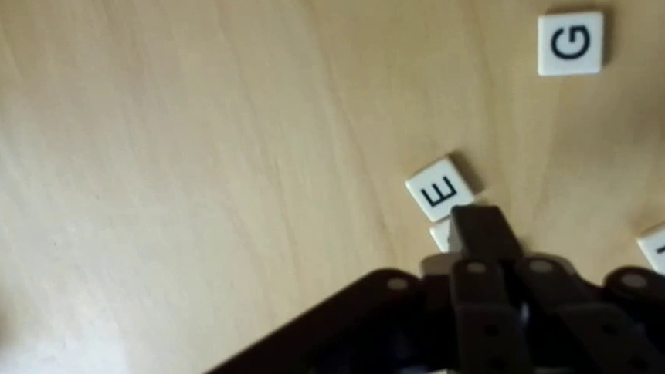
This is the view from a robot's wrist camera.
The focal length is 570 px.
<question>Find the depth of the surface at (x=363, y=309).</question>
<answer>4.4 in</answer>
<question>How far away from the viewer does the surface at (x=357, y=262) sit?</question>
<answer>8.7 in</answer>
<question>How far does the camera sit from the surface at (x=346, y=265)?</question>
<answer>8.7 in</answer>
